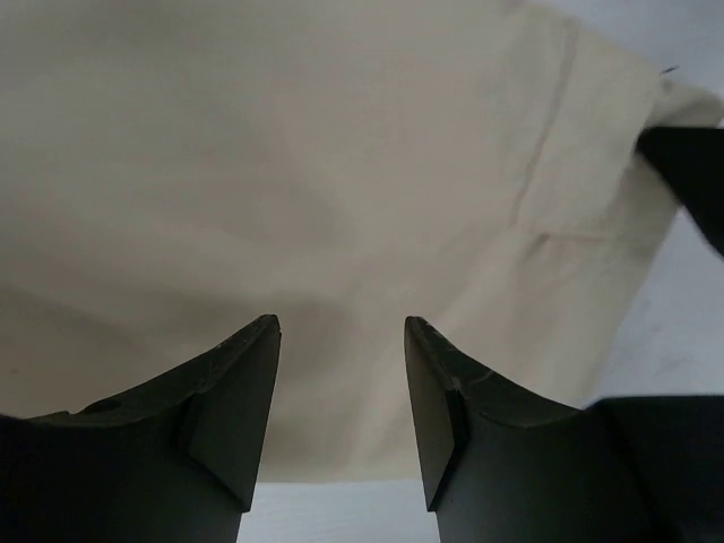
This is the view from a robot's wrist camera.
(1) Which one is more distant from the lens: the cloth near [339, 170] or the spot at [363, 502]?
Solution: The spot at [363, 502], I'd say.
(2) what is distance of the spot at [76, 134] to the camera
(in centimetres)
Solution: Depth: 14.7 centimetres.
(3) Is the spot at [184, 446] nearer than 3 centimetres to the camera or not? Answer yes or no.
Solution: No
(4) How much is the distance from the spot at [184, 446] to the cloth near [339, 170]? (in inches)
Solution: The distance is about 5.4 inches.
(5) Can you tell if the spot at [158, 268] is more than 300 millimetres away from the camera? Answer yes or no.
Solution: No
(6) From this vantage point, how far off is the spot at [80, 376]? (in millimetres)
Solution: About 171 millimetres from the camera.
